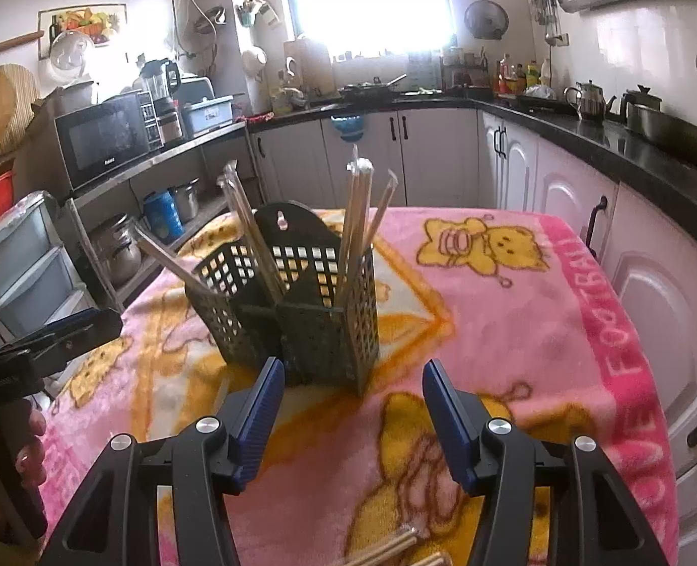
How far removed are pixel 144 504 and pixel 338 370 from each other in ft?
0.748

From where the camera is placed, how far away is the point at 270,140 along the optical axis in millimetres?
1596

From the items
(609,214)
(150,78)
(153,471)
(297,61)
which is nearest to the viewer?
(153,471)

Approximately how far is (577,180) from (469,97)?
1.308 m

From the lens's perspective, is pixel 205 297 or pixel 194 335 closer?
pixel 205 297

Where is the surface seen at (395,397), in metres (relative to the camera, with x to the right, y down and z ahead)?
(0.043, 0.104, 0.266)

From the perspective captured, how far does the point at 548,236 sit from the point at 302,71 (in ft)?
6.489

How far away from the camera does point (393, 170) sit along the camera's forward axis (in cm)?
158.7

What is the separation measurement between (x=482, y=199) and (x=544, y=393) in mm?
1462

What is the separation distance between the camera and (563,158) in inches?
20.61

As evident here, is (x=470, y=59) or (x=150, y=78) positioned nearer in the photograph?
(x=150, y=78)

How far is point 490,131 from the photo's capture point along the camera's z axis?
1.149m

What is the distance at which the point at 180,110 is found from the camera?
1070 mm

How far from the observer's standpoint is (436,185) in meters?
1.587

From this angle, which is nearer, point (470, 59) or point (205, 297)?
point (205, 297)

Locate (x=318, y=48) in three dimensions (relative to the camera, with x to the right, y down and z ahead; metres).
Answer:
(-0.209, -1.601, 1.653)

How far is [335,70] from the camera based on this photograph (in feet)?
5.807

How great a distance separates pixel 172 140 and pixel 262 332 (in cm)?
120.5

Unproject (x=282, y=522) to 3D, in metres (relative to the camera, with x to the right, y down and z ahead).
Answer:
(-0.053, 0.188, 0.186)

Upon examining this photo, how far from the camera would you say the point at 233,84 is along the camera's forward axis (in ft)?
5.295

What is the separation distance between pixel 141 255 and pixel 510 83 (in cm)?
200.2

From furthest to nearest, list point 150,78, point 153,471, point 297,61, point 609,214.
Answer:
point 297,61
point 150,78
point 609,214
point 153,471

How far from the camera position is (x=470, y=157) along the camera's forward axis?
1443 mm
